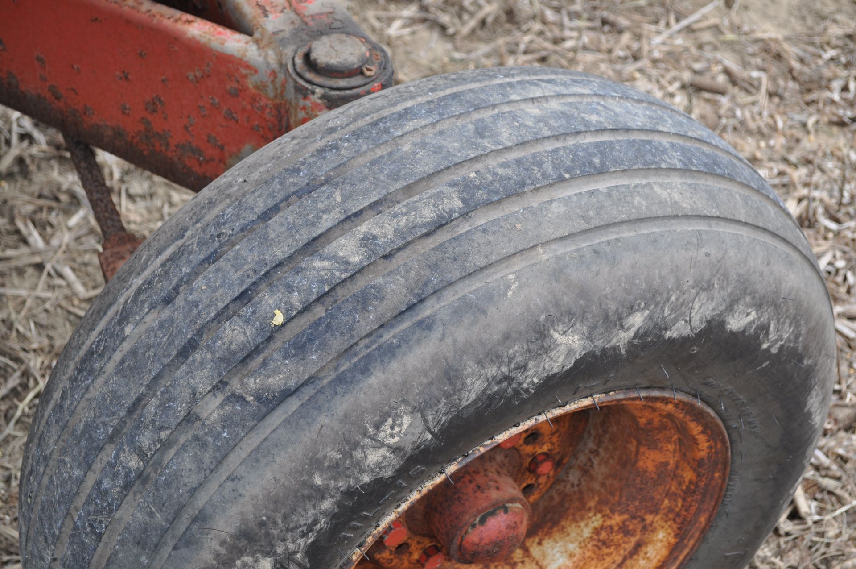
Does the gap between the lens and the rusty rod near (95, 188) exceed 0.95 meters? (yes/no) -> Yes.
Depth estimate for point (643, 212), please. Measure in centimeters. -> 90.2 centimeters.
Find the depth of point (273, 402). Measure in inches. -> 33.0 inches.
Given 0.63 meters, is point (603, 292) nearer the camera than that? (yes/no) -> No.
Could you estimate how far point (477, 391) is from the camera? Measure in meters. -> 0.859 meters.
